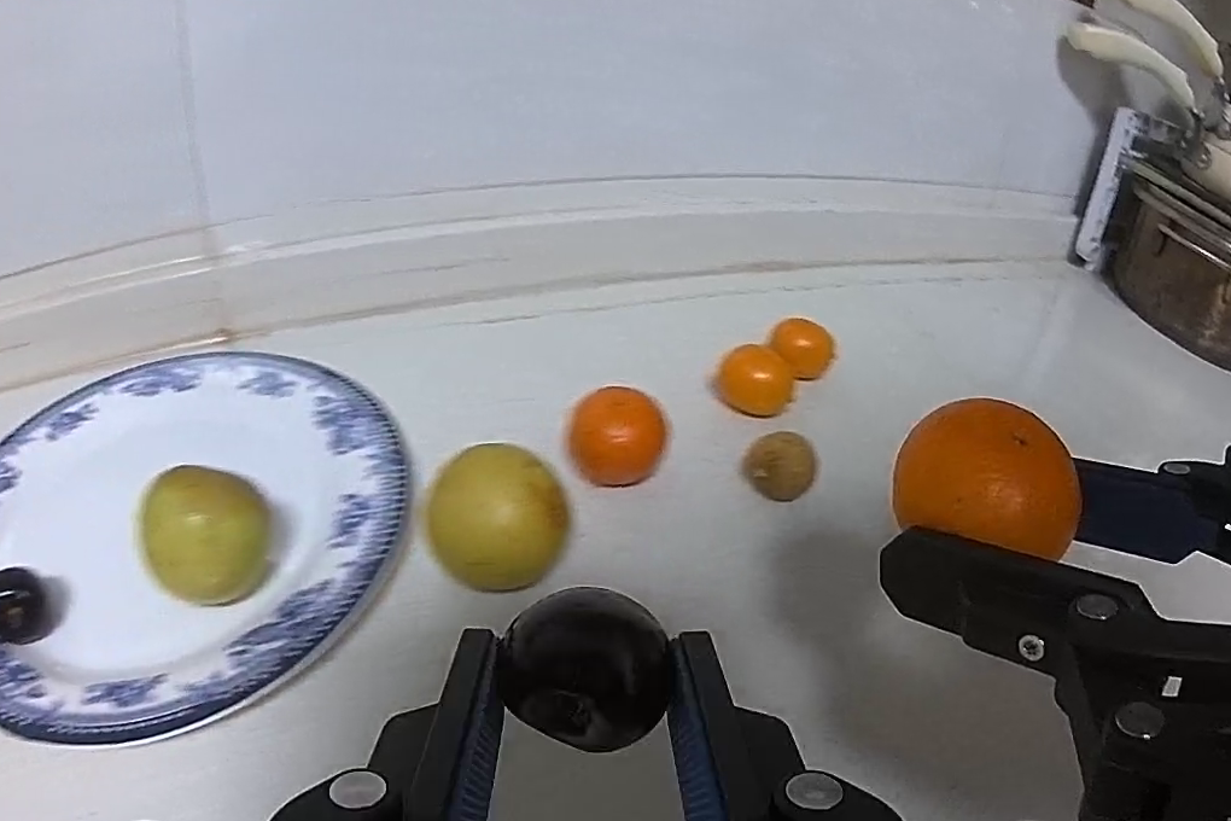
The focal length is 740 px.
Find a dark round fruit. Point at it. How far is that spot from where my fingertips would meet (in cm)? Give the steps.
Where the fingertips would meet: at (584, 656), depth ≈ 13.1 cm
Dark round fruit: at (582, 665), depth ≈ 10.9 cm
Ahead = object depth − fingertip depth = 10.9 − 13.1 = -2.2 cm
Right of the fingertips ≈ 0.0 cm
Down from the fingertips ≈ -0.4 cm
Distance = √(ahead² + right² + down²) = √((-2.2)² + 0.0² + (-0.4)²) = 2.2 cm
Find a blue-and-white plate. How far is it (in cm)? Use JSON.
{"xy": [133, 659], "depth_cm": 21.0}
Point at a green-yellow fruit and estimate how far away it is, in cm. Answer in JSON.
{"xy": [200, 523], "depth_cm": 21.2}
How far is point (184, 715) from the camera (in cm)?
18.7
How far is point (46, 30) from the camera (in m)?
0.242
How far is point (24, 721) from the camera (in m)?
0.174
